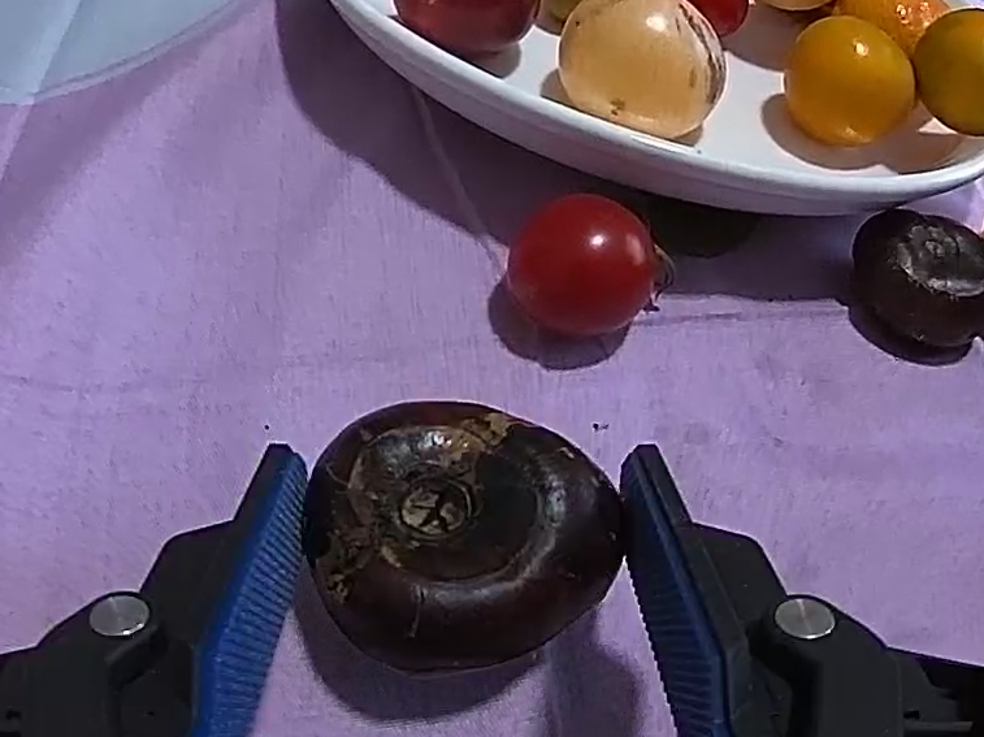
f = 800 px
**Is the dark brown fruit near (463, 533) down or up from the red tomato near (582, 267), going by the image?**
Down

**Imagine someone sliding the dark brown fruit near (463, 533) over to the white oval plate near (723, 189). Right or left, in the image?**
Right

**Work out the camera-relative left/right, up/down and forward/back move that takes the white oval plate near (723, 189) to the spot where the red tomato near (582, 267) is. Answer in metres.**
0.033 metres to the left, 0.017 metres down and 0.010 metres back

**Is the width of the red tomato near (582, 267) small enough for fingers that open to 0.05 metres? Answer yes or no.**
Yes

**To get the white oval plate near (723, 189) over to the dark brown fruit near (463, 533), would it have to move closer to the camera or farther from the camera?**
Closer

